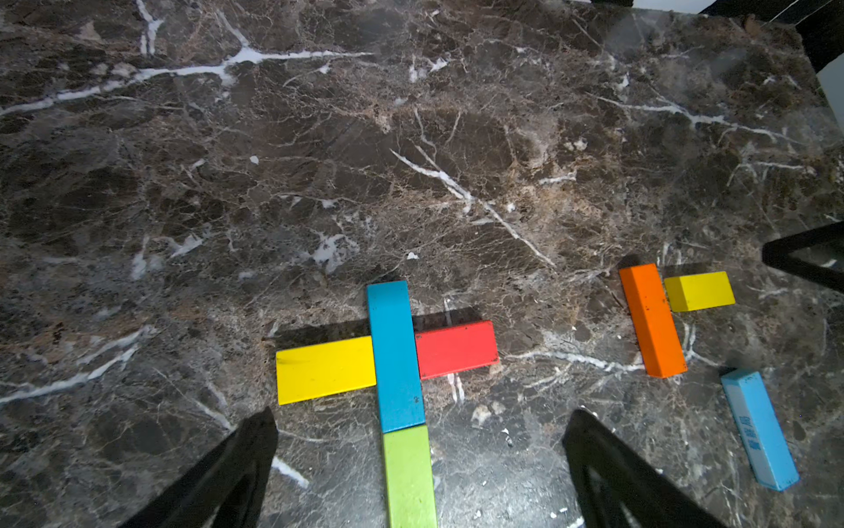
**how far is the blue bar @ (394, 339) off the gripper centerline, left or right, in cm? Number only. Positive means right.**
-1.4

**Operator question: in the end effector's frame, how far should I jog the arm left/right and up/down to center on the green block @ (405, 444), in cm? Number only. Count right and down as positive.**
[-0.6, 9.9]

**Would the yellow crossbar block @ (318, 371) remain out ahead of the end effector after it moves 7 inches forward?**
No.

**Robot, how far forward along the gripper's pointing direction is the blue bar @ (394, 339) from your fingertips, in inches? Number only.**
3.7

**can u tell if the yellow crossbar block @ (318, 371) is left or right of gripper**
left

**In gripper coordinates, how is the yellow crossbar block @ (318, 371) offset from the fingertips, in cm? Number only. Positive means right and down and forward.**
[-6.1, 5.7, 7.4]

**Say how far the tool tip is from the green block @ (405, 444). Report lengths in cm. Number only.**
11.3

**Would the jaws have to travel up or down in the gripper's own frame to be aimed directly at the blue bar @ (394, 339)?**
down

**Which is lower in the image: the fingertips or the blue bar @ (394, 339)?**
The fingertips.

